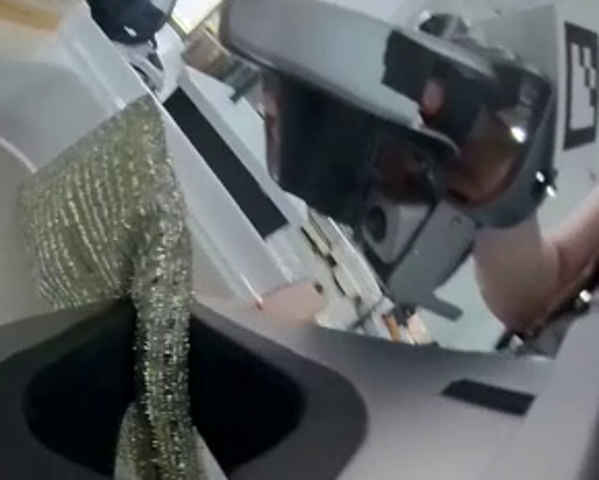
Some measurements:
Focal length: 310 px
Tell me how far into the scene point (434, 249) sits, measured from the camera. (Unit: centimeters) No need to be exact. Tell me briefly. Approximately 15 cm.
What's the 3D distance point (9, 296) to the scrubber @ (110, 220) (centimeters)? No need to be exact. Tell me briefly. Looks like 8 cm.
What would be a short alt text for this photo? Sparkly greenish-silver mesh in front of grey equipment
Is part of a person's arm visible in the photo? Yes, part of a bare arm can be seen on the right.
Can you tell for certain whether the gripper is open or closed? No, it isn't clear
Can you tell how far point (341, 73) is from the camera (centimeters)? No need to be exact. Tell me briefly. Looks like 10 cm.
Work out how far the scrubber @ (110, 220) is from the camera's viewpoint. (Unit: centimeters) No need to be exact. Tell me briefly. Depth: 9 cm.
